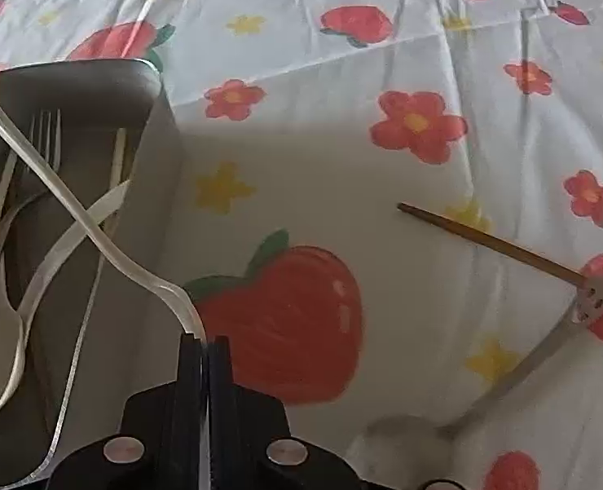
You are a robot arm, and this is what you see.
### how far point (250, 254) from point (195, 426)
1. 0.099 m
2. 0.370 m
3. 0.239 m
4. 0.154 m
4. 0.154 m

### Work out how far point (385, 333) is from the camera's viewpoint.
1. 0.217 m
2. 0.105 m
1. 0.217 m

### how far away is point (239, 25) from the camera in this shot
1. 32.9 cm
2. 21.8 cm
1. 32.9 cm

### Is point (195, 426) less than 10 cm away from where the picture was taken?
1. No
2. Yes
2. Yes

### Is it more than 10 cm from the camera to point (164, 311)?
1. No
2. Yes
2. Yes

